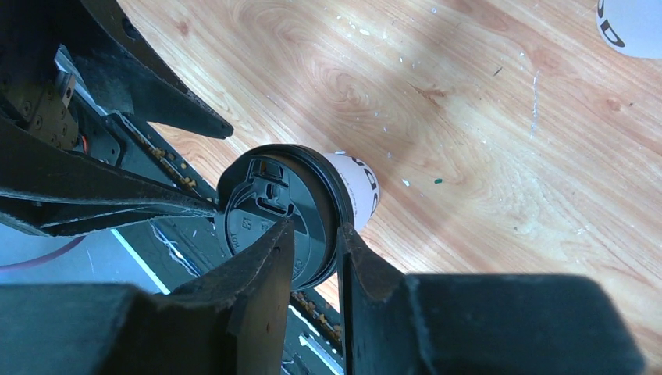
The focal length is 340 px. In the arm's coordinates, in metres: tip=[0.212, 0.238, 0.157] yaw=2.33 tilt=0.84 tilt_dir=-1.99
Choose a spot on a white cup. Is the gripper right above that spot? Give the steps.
White cup: pixel (628, 17)
Spot straight below the gripper: (340, 213)
Offset right in the picture: about 0.131 m
Offset up in the picture: about 0.098 m
Picture right, in the arm's axes = (cos(yaw), sin(yaw)) = (cos(2.33), sin(2.33)) = (-0.688, 0.725)
Picture up, in the arm's axes = (-sin(yaw), cos(yaw)) = (-0.725, -0.688)
Move = offset right * picture right + offset up * picture up = 0.131 * (-0.688, 0.725) + 0.098 * (-0.725, -0.688) = (-0.161, 0.028) m
New position = tip + move = (0.212, 0.238) + (-0.161, 0.028) = (0.051, 0.266) m
Length of the move = sqrt((-0.161)^2 + 0.028^2) = 0.163 m
Lined up (within 0.02 m)? 0.163 >= 0.02, so no
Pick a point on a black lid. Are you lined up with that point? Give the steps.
Black lid: pixel (281, 183)
Spot straight below the gripper: (340, 213)
Offset right in the picture: about -0.029 m
Offset up in the picture: about 0.016 m
Picture right, in the arm's axes = (cos(yaw), sin(yaw)) = (cos(2.33), sin(2.33)) = (-0.688, 0.725)
Picture up, in the arm's axes = (-sin(yaw), cos(yaw)) = (-0.725, -0.688)
Move = offset right * picture right + offset up * picture up = -0.029 * (-0.688, 0.725) + 0.016 * (-0.725, -0.688) = (0.008, -0.032) m
New position = tip + move = (0.212, 0.238) + (0.008, -0.032) = (0.220, 0.206) m
Length of the move = sqrt(0.008^2 + (-0.032)^2) = 0.033 m
Lined up (within 0.02 m)? 0.033 >= 0.02, so no
